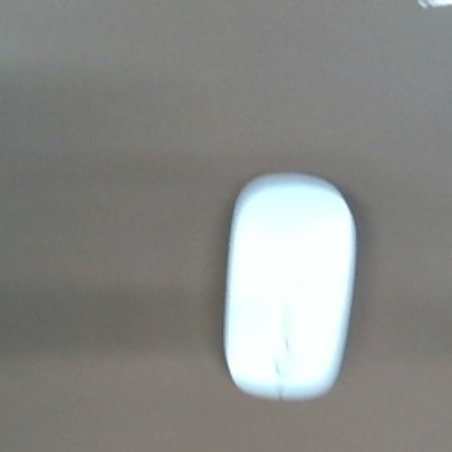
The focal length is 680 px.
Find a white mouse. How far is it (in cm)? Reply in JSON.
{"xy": [290, 269], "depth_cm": 33.0}
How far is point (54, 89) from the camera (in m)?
0.31
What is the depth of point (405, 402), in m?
0.37
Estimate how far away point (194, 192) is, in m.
0.33
